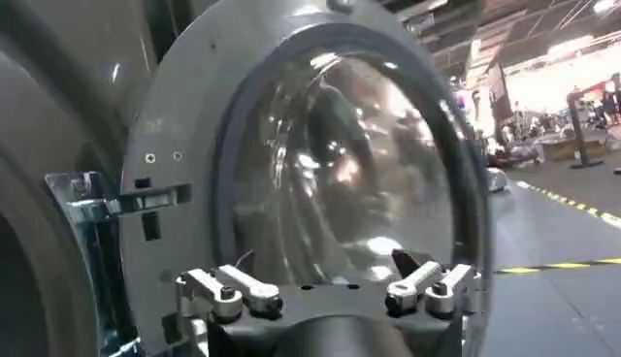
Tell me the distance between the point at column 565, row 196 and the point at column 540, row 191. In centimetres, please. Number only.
53.3
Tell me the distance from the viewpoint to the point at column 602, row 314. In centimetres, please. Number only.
103.2
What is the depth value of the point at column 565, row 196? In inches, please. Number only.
116.2
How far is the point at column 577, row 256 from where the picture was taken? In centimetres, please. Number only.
154.6
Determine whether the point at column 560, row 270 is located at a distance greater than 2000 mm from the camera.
No.
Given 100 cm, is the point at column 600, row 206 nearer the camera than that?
No.
